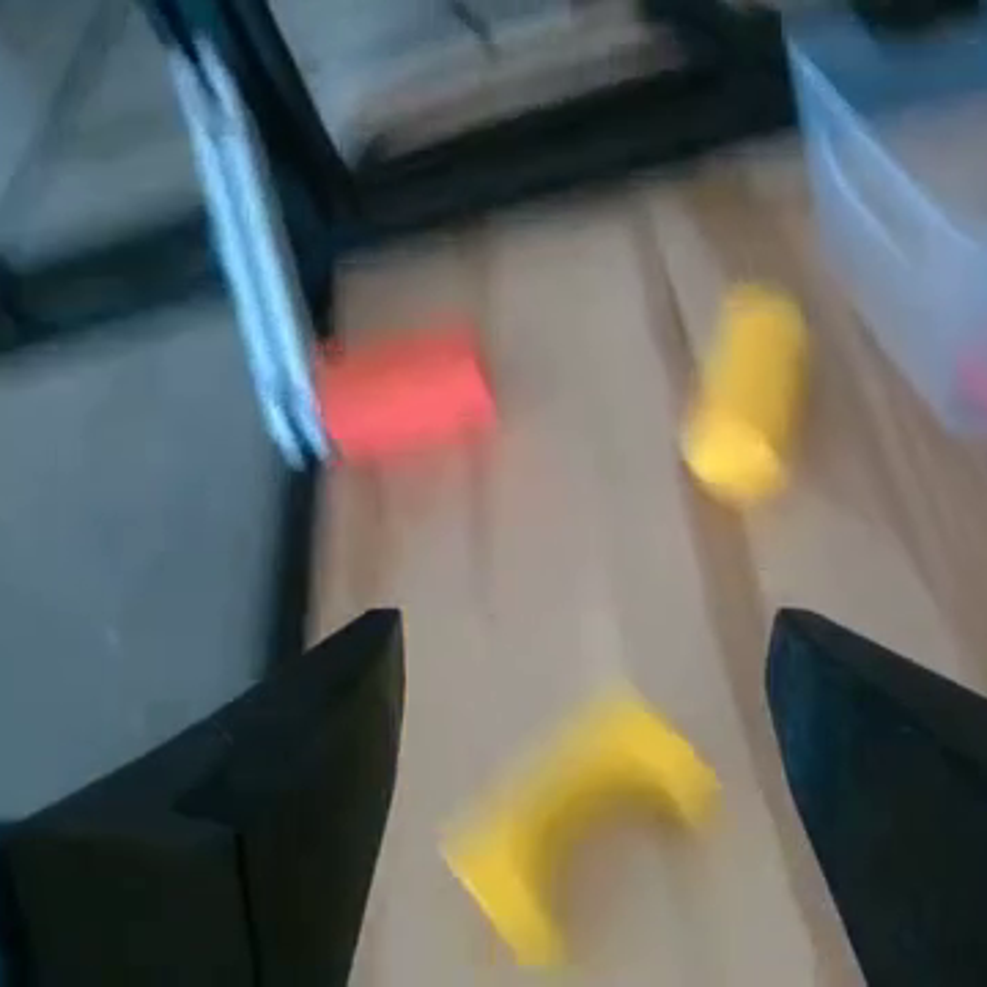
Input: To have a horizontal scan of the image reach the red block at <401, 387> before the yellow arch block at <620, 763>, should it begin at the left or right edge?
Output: left
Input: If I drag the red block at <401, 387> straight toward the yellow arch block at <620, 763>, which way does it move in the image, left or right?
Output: right
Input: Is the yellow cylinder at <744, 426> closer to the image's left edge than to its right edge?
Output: no
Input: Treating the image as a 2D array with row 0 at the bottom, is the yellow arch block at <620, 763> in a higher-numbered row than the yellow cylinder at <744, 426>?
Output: no
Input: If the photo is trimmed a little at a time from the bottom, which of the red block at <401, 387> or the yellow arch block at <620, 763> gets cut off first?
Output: the yellow arch block
